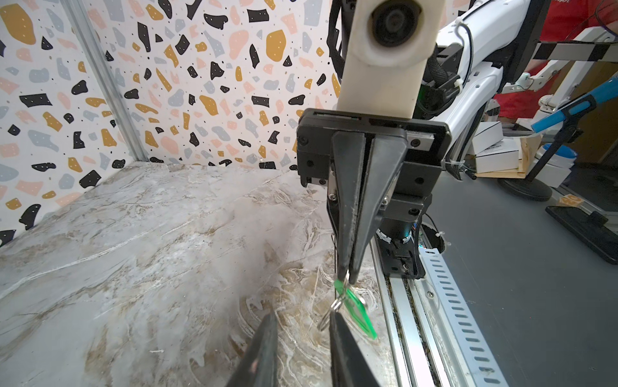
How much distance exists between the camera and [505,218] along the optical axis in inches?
20.16

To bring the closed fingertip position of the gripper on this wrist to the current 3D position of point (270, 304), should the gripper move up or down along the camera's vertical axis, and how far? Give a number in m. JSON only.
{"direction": "down", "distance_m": 0.099}

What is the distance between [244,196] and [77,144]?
45.7 centimetres

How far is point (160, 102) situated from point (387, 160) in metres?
0.763

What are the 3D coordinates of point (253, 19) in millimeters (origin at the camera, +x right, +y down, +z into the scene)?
(-129, -422, 537)

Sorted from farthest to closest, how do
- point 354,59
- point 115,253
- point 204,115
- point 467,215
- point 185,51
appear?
1. point 204,115
2. point 185,51
3. point 467,215
4. point 115,253
5. point 354,59

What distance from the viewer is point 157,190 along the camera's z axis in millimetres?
574

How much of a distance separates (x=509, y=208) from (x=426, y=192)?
22.51 inches

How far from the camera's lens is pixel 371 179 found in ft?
0.406

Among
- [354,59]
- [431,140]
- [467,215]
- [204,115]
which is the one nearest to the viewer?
[354,59]

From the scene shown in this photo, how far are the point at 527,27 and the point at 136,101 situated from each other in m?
0.895

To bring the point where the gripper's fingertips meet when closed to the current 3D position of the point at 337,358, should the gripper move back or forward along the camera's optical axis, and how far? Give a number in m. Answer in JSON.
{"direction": "back", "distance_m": 0.020}

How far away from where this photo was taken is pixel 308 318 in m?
0.320

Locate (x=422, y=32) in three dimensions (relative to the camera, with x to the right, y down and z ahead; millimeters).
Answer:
(51, -69, 94)

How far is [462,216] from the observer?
0.514 meters

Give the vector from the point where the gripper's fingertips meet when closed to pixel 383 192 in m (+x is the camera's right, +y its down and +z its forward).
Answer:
(0.044, -0.055, 0.026)

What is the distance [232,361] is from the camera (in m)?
0.276

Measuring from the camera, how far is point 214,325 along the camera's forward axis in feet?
1.017

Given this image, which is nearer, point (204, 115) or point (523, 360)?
point (523, 360)

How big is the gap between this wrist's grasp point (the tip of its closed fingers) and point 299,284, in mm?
280

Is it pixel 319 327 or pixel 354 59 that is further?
pixel 319 327

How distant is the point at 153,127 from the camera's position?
0.699m

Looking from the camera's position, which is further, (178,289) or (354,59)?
(178,289)

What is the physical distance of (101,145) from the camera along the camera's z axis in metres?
0.628

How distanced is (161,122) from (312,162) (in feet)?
2.387

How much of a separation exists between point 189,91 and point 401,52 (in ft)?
2.294

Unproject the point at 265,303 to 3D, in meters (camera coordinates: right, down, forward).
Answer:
(-0.062, 0.148, 0.337)
